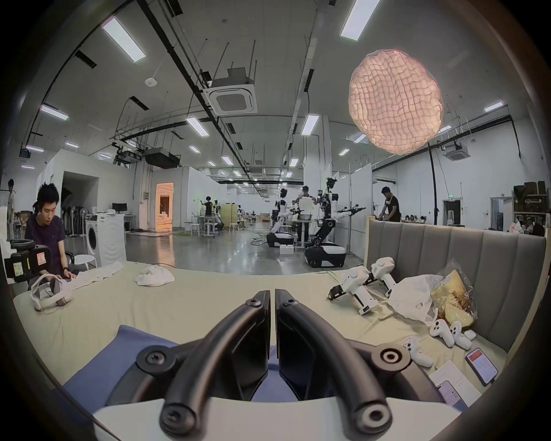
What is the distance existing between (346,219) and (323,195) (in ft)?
4.153

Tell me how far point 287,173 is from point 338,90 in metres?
4.311

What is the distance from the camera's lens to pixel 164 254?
9.859 ft

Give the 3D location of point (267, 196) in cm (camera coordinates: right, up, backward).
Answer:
(-39.7, 115.1, -753.2)

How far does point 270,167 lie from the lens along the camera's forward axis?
25.840 ft

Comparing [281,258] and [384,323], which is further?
[281,258]

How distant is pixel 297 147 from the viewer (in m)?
6.770

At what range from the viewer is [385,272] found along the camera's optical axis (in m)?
0.695

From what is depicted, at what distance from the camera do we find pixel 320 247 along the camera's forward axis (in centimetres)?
259.0

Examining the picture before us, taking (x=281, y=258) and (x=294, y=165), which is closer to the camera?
(x=281, y=258)

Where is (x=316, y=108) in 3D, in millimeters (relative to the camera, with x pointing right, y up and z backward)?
(1524, 4217, -5078)

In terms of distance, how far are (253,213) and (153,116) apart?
241.83 inches

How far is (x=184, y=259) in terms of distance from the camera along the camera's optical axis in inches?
111.52

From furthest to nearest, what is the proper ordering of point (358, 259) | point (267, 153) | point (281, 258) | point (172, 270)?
point (267, 153)
point (281, 258)
point (358, 259)
point (172, 270)

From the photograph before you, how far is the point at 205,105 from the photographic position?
10.537 ft

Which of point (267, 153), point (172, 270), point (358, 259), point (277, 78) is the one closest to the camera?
point (172, 270)

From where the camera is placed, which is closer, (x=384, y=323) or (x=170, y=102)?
(x=384, y=323)

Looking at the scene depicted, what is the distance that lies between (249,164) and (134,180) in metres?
5.788

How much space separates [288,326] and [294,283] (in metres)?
0.878

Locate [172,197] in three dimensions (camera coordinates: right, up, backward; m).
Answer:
(-4.709, 1.085, -6.423)

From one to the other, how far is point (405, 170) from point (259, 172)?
7351 millimetres

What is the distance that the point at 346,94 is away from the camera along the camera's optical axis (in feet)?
12.807

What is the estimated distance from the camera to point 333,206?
251.8cm
